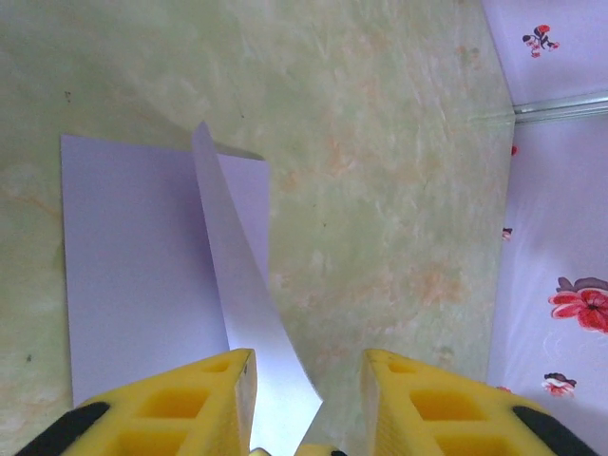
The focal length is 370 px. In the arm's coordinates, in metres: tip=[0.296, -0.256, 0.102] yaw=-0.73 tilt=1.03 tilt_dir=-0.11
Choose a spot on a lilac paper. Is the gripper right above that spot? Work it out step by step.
Lilac paper: at (288, 403)
Spot straight below the gripper: (133, 301)
Gap right in the picture: about 0.029 m
Gap up in the picture: about -0.034 m
Picture right, in the arm's axes = (cos(yaw), sin(yaw)) = (cos(-0.73), sin(-0.73)) = (0.745, -0.667)
Picture up, in the arm's axes = (-sin(yaw), cos(yaw)) = (0.667, 0.745)
Move = gap right * picture right + gap up * picture up = 0.029 * (0.745, -0.667) + (-0.034) * (0.667, 0.745) = (-0.001, -0.045) m
New position = tip + move = (0.296, -0.256) + (-0.001, -0.045) = (0.295, -0.301) m
Length of the move = sqrt((-0.001)^2 + (-0.045)^2) = 0.045 m
Lined up (within 0.02 m)? 0.045 >= 0.02, so no
